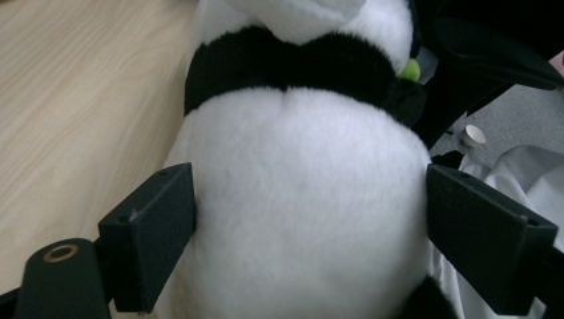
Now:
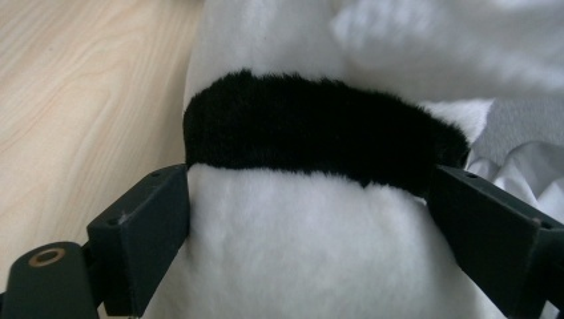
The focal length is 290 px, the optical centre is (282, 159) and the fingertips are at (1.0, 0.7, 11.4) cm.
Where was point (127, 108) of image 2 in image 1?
[161, 105]
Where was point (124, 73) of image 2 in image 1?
[159, 77]
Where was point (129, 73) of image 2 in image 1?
[163, 77]
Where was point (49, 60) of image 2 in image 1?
[99, 66]
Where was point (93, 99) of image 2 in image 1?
[134, 97]
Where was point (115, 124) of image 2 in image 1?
[152, 117]
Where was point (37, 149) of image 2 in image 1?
[91, 136]
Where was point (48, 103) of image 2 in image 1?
[98, 100]
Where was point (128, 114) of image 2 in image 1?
[163, 110]
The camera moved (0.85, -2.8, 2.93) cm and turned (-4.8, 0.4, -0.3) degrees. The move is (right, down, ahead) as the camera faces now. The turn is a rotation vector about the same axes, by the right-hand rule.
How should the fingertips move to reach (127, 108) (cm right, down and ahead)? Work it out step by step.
Same point in image 1: (161, 105)
Lens distortion: small
Corrected for the turn = (161, 105) rotated by (4.8, -0.4, 0.3) degrees = (157, 79)
Shift in x = 157 - 127 = 30 px
Pixels from centre = 157 - 282 = -125 px
Depth = (focal length * move right - pixels from centre * move ahead) / shift = (290 * 0.85 - (-125) * 2.93) / 30 = (246.5 - (-366.25)) / 30 = 612.75 / 30 = 20.4 cm
Right of the camera = (x - centre x) * depth / focal length = (127 - 282) * 20.4 / 290 = -10.9 cm
Down from the camera = (y - centre y) * depth / focal length = (108 - 159) * 20.4 / 290 = -3.6 cm
From the fingertips = (right, down, depth) - fingertips = (-10.9, -3.6, 20.4) - (1.0, 0.7, 11.4) = (-11.9, -4.3, 9.0) cm
If I closed now, would that point be between the fingertips? no
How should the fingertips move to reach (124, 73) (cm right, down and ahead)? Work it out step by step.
Same point in image 1: (159, 77)
Lens distortion: small
Corrected for the turn = (159, 77) rotated by (4.8, -0.4, 0.3) degrees = (154, 49)
Shift in x = 154 - 124 = 30 px
Pixels from centre = 154 - 282 = -128 px
Depth = (focal length * move right - pixels from centre * move ahead) / shift = (290 * 0.85 - (-128) * 2.93) / 30 = (246.5 - (-375.04)) / 30 = 621.54 / 30 = 20.7 cm
Right of the camera = (x - centre x) * depth / focal length = (124 - 282) * 20.7 / 290 = -11.3 cm
Down from the camera = (y - centre y) * depth / focal length = (73 - 159) * 20.7 / 290 = -6.1 cm
From the fingertips = (right, down, depth) - fingertips = (-11.3, -6.1, 20.7) - (1.0, 0.7, 11.4) = (-12.3, -6.8, 9.3) cm
If I closed now, would that point be between the fingertips? no
